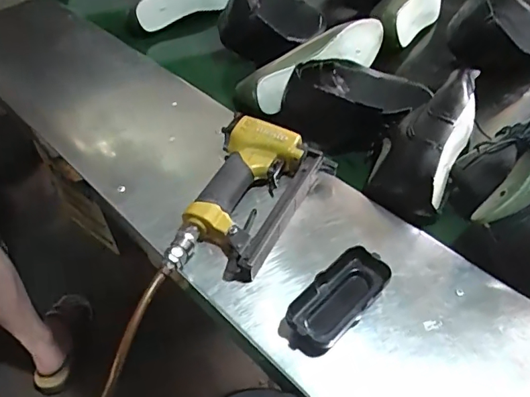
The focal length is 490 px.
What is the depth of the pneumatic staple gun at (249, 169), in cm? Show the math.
Edge pixels: (295, 132), (223, 280)
True span across the view ≈ 18.5 cm
Span in the image = √((295 − 223)² + (280 − 132)²) = 165 px
Depth = focal length × true span ÷ span in the image = 490 × 18.5 ÷ 165 = 54.9 cm
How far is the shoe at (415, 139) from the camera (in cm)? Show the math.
Edge pixels: (468, 68), (404, 220)
True span across the view ≈ 20.9 cm
Span in the image = √((468 − 404)² + (220 − 68)²) = 165 px
Depth = focal length × true span ÷ span in the image = 490 × 20.9 ÷ 165 = 62.1 cm
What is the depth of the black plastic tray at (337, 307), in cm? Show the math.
Edge pixels: (378, 256), (294, 346)
True span across the view ≈ 11.9 cm
Span in the image = √((378 − 294)² + (346 − 256)²) = 123 px
Depth = focal length × true span ÷ span in the image = 490 × 11.9 ÷ 123 = 47.4 cm
